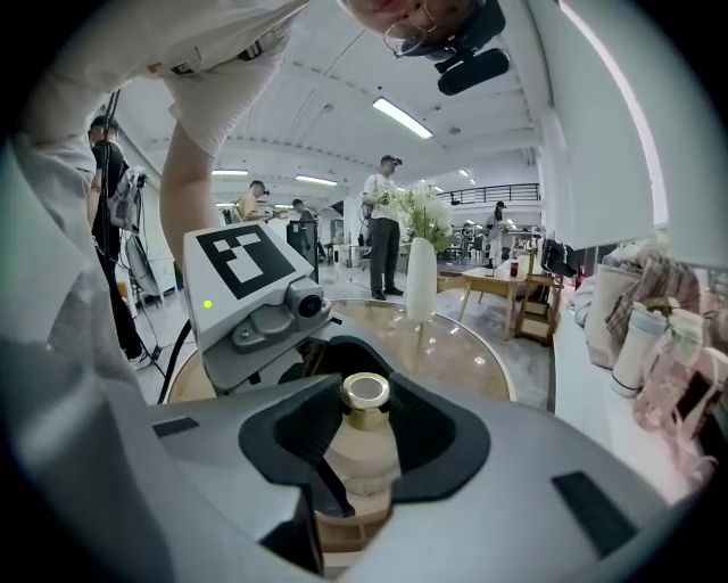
is the white vase at (421, 280) closer than 0.17 meters to the camera
(yes/no) No
Need depth of the spot at pixel (425, 142) from the camera. 2.92 meters
Which object has the greater depth, the spot at pixel (339, 147) or the spot at pixel (420, 230)? The spot at pixel (339, 147)
